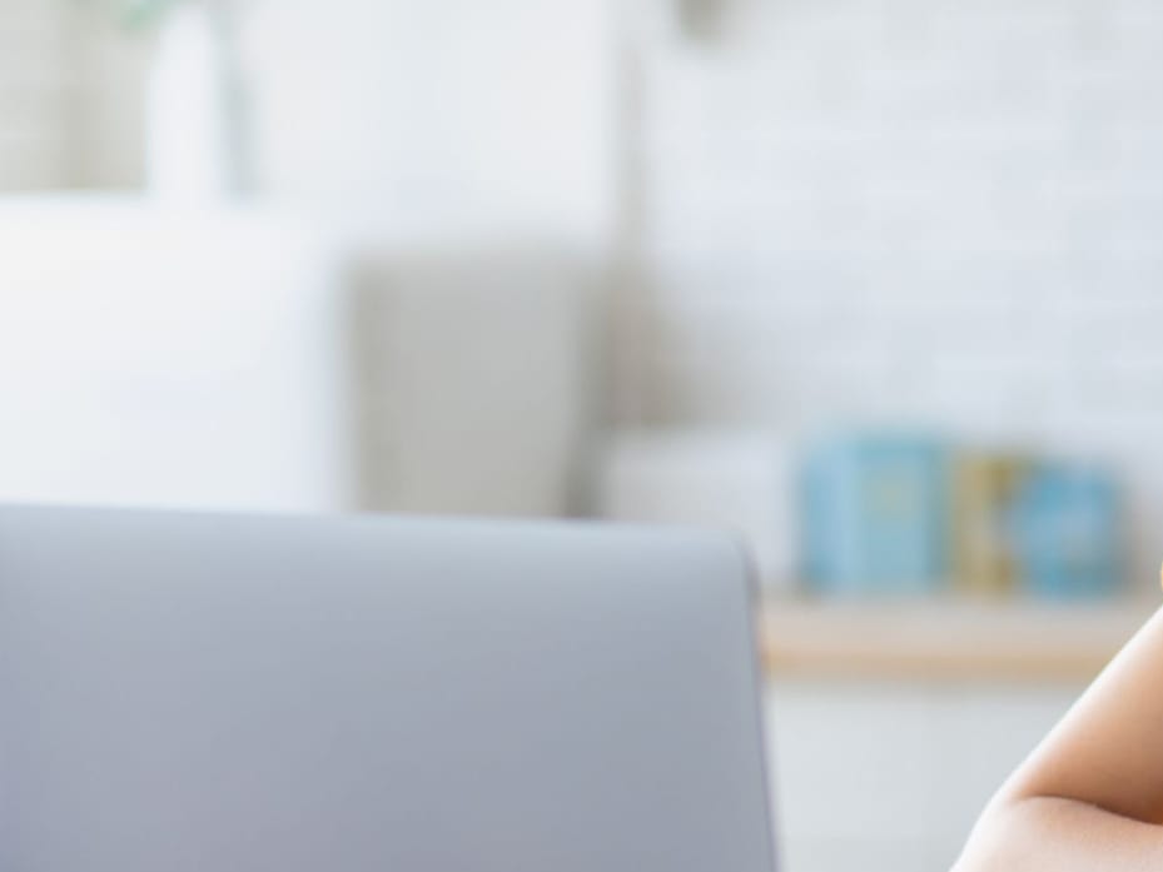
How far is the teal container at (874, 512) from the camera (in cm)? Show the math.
Endpoints: (874, 430), (873, 595)
Real size ~ 13.1 cm
Size in the image = sqrt((874 - 873)**2 + (595 - 430)**2) = 165 px
Focal length ~ 4910 px
Depth = focal length * real size / size in the image = 4910 * 13.1 / 165 = 389.8 cm
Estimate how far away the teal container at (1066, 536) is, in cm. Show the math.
Endpoints: (1065, 458), (1065, 598)
Real size ~ 11.0 cm
Size in the image = 598 - 458 = 140 px
Depth = focal length * real size / size in the image = 4910 * 11.0 / 140 = 385.8 cm
